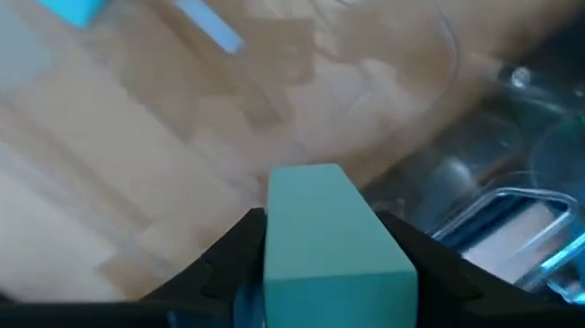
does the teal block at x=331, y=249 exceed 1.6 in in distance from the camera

Yes.

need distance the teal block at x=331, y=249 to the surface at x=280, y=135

4.7 in.

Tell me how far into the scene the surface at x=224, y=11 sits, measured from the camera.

6.4 in.

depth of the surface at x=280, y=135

7.5 in.

